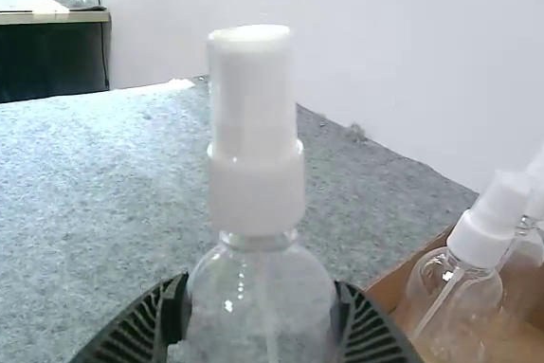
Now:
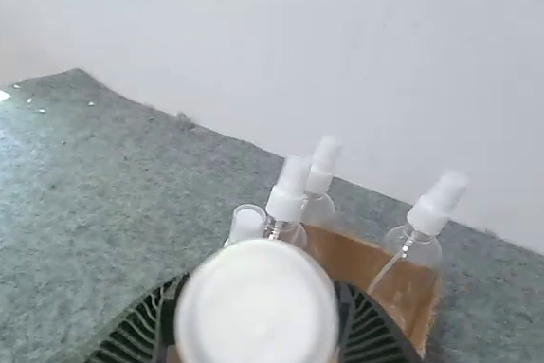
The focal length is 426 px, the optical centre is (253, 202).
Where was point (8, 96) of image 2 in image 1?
[192, 85]
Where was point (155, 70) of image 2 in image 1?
[338, 79]
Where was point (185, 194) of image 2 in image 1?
[353, 198]
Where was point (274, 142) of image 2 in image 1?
[458, 169]
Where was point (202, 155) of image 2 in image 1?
[373, 167]
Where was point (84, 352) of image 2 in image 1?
on the gripper
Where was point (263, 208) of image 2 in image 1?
[443, 231]
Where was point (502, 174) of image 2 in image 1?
out of view
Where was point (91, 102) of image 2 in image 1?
hidden
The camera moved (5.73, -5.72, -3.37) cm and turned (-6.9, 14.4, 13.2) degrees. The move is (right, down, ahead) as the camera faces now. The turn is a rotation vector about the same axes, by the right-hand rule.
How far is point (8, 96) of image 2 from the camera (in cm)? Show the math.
In image 1: (192, 85)
Lens distortion: small
Corrected for the turn = (192, 85) rotated by (6.9, -14.4, -13.2) degrees = (36, 48)
Shift in y = 48 - 96 = -48 px
Pixels from centre = 48 - 202 = -154 px
Depth = (focal length * move down - pixels from centre * move ahead) / shift = (426 * (-5.72) - (-154) * (-3.37)) / (-48) = (-2436.72 - 518.98) / (-48) = -2955.7 / (-48) = 61.6 cm
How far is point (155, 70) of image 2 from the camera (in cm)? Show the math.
In image 1: (338, 79)
Lens distortion: small
Corrected for the turn = (338, 79) rotated by (6.9, -14.4, -13.2) degrees = (195, 18)
Shift in y = 18 - 70 = -52 px
Pixels from centre = 18 - 202 = -184 px
Depth = (focal length * move down - pixels from centre * move ahead) / shift = (426 * (-5.72) - (-184) * (-3.37)) / (-52) = (-2436.72 - 620.08) / (-52) = -3056.8 / (-52) = 58.8 cm
